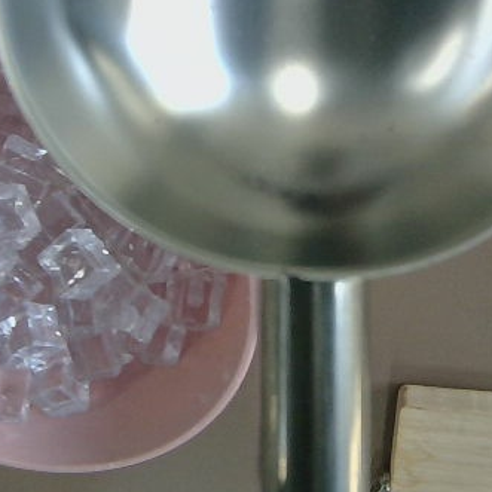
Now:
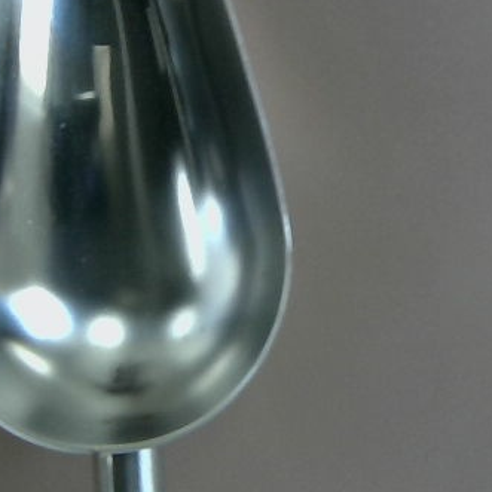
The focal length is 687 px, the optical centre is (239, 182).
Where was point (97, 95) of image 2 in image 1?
out of view
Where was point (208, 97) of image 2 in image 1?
out of view
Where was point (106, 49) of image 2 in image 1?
out of view
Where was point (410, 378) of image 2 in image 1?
out of view
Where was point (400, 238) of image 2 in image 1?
out of view
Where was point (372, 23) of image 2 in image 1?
out of view
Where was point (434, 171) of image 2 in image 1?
out of view
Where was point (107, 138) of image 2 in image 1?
out of view
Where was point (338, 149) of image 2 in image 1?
out of view
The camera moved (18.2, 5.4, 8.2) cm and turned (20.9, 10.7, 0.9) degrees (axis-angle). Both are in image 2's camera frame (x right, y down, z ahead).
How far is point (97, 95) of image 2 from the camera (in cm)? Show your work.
Same point in image 1: out of view, so can't triangulate
Estimated depth ≈ 19.0 cm
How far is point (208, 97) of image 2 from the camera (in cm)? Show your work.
Same point in image 1: out of view, so can't triangulate
Estimated depth ≈ 19.5 cm
